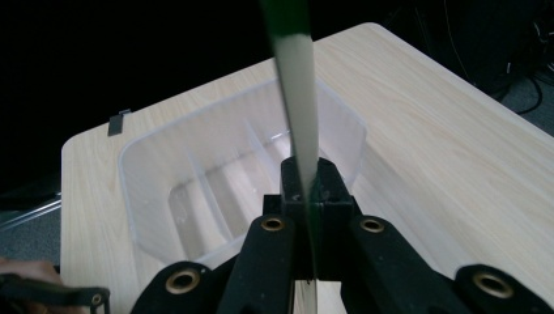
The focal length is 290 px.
i need the depth for the spot at (416, 208)
1) 1081 mm 2) 589 mm 3) 320 mm 4) 1987 mm
3

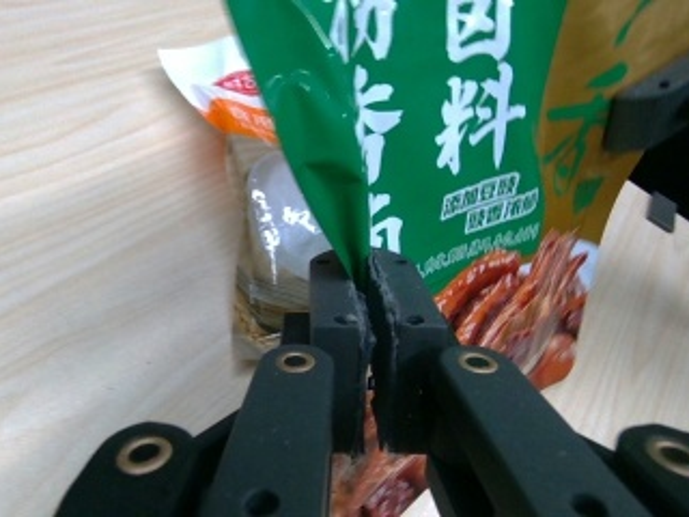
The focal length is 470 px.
i need the depth for the spot at (616, 326)
1) 165 mm 2) 96 mm 3) 56 mm 4) 284 mm
4

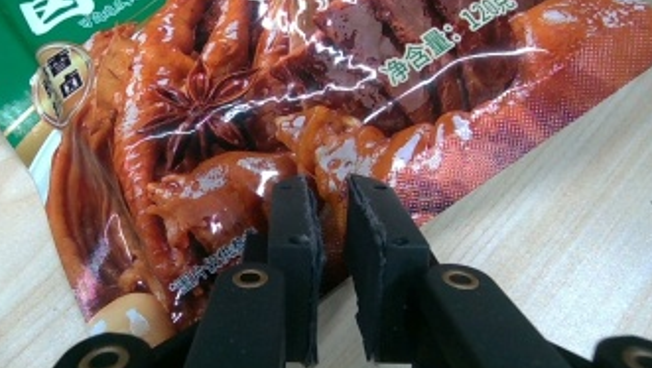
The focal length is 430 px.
i need the depth for the spot at (64, 252)
1) 75 mm 2) 111 mm 3) 35 mm 4) 51 mm
2

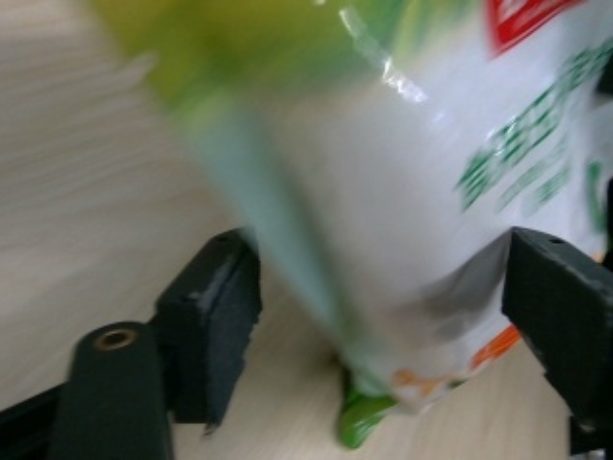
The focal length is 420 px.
i need the depth for the spot at (249, 286)
1) 133 mm 2) 195 mm 3) 91 mm
3

